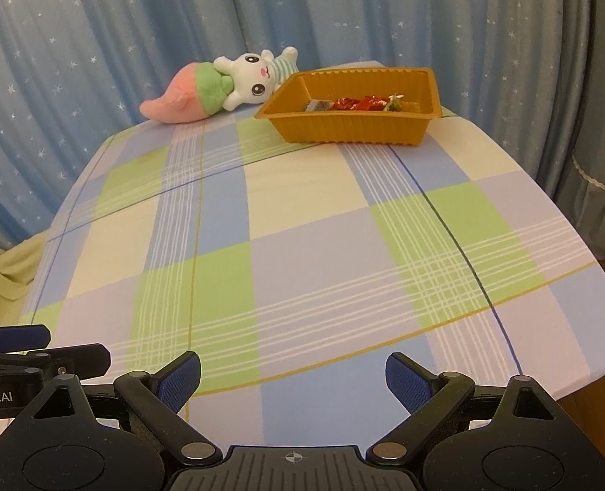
Q: Tell me by how much the spot at (509, 41) is farther from the camera than the spot at (498, 344). Measure in inches. Leave out the unit.
A: 24.1
Q: Of the spot at (450, 215) and the spot at (183, 194), is the latter farther from the camera?
A: Yes
Q: If I drew a straight line from the spot at (183, 194) to the spot at (202, 21), how long would it be? Measure in inches. Leave out the unit.
A: 20.3
